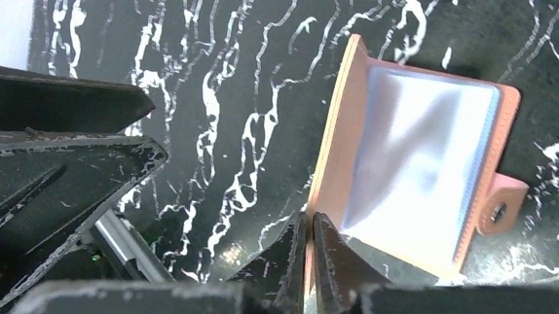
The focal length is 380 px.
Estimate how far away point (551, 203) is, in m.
0.176
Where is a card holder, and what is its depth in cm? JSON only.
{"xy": [407, 182], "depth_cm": 19.2}
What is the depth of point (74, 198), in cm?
14.4
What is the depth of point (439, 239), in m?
0.194
